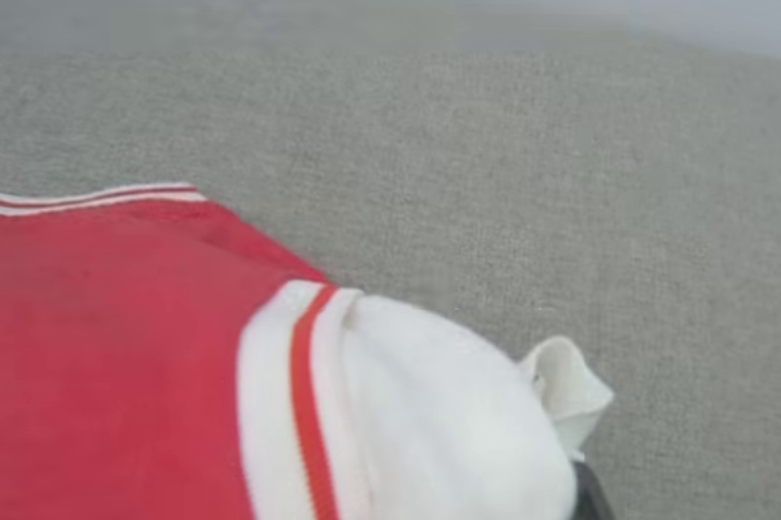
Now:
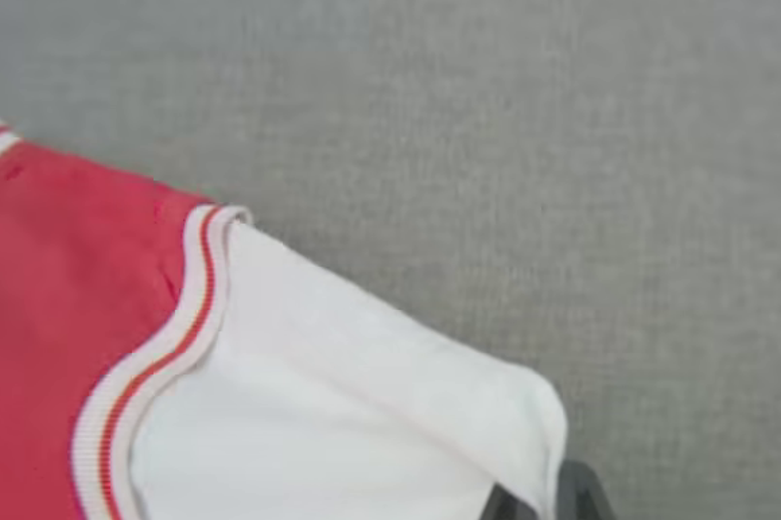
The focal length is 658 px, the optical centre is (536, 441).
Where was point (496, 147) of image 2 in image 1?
[479, 205]
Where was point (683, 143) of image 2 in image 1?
[622, 219]
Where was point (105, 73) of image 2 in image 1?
[155, 106]
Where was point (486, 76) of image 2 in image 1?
[474, 152]
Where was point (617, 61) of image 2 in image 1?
[574, 154]
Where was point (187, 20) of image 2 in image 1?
[229, 76]
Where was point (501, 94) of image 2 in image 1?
[485, 167]
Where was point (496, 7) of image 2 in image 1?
[483, 103]
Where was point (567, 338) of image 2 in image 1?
[529, 350]
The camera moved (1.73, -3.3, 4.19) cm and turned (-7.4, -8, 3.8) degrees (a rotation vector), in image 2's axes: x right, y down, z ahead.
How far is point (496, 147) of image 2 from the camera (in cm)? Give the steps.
Same point in image 1: (479, 205)
Lens distortion: small
Without the rotation = (479, 205) rotated by (7.4, 8, -3.8) degrees = (551, 107)
Shift in x = 551 − 496 = 55 px
Pixels from centre = 551 − 536 = 15 px
Depth = (focal length × move right − pixels from centre × move ahead) / shift = (658 × 1.73 − 15 × 4.19) / 55 = (1138.34 − 62.85) / 55 = 1075.49 / 55 = 19.6 cm
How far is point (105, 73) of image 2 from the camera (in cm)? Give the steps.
Same point in image 1: (155, 106)
Lens distortion: too large to triangulate
Estimated depth ≈ 20.2 cm
